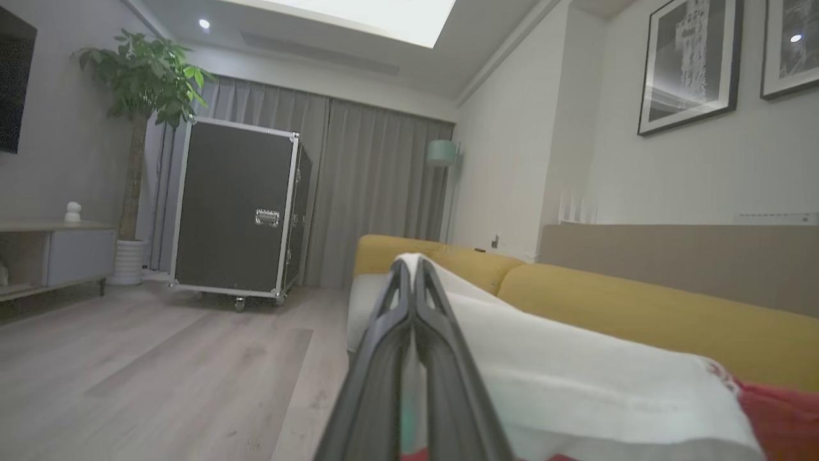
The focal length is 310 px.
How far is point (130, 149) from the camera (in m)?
2.413
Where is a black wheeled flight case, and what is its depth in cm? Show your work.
Location: (237, 212)
Edge pixels: (227, 294), (248, 125)
Apparent size = √((248 - 227)² + (294 - 125)²) = 170 px
Real size ≈ 115.5 cm
Distance from the camera = focal length × real size / apparent size = 310 × 115.5 / 170 = 210.6 cm
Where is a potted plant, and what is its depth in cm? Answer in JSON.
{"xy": [144, 70], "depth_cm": 212.9}
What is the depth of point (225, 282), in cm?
211.1
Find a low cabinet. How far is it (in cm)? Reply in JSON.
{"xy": [57, 253], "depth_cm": 161.5}
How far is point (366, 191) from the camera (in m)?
3.366
